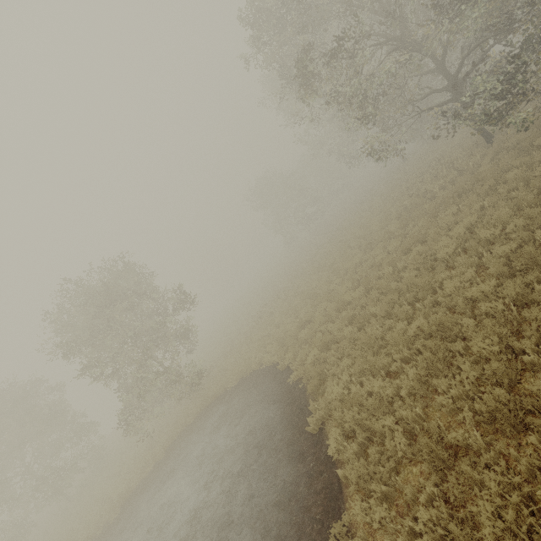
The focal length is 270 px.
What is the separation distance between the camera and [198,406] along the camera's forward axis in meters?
17.1

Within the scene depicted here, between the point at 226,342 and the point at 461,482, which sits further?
the point at 226,342

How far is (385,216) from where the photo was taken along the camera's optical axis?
60.3ft

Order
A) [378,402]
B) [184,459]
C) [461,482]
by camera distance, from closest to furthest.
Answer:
[461,482] → [378,402] → [184,459]

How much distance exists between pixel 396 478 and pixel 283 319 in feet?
42.2

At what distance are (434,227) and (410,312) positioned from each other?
5545 millimetres

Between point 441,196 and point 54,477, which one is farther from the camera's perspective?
point 54,477

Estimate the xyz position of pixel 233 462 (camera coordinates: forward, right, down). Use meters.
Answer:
(9.82, -1.33, 6.98)

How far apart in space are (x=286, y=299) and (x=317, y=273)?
3.22 meters

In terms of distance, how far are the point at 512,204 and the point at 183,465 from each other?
1695cm

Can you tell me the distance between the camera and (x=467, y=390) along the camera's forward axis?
5.16 metres

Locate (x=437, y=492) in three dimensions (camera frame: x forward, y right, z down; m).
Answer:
(4.36, 2.69, 3.58)

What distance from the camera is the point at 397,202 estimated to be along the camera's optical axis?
1939cm

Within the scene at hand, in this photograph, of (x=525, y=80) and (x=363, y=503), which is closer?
(x=363, y=503)

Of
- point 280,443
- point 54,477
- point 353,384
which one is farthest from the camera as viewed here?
point 54,477

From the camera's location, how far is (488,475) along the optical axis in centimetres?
397

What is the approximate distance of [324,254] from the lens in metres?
24.6

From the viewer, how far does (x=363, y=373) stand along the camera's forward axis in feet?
26.2

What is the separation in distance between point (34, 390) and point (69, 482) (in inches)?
286

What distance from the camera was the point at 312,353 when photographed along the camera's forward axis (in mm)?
10344

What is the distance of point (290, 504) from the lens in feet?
21.5

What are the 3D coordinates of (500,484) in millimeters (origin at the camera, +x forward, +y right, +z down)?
(3840, 3258, 3042)
